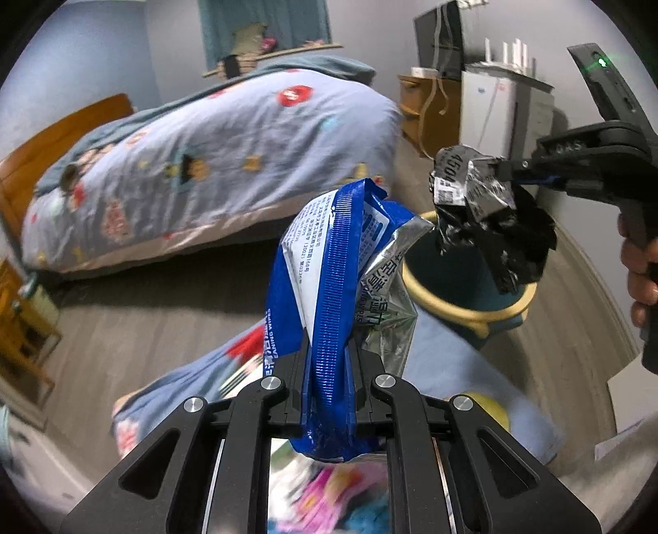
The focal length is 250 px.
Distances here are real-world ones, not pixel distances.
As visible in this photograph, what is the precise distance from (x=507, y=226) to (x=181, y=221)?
2.185 ft

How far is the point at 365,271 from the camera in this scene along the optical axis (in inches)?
4.66

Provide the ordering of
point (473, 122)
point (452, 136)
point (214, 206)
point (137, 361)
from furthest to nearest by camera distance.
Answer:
point (452, 136)
point (473, 122)
point (137, 361)
point (214, 206)

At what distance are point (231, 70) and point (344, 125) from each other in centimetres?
283.3

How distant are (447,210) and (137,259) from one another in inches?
34.50

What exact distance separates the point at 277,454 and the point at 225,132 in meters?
0.596

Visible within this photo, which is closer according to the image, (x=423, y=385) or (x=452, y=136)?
(x=423, y=385)

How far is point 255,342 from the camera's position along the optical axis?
13.02 inches

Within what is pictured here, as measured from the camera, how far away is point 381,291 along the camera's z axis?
0.123 meters

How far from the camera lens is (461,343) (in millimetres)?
299

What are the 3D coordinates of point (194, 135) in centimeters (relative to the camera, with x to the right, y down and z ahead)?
(-32.2, -32.5, 48.1)

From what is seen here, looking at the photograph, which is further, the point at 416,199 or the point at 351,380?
the point at 416,199

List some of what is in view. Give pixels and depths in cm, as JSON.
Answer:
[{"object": "blue cartoon cloth", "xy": [448, 362], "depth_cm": 28.4}]

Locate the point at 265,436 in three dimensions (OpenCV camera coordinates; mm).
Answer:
(-17, 45, 57)

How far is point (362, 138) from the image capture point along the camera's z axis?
15.10 inches

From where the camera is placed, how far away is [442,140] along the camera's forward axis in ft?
4.020

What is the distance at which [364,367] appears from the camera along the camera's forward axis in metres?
0.088

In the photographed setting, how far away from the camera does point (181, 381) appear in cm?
29.2
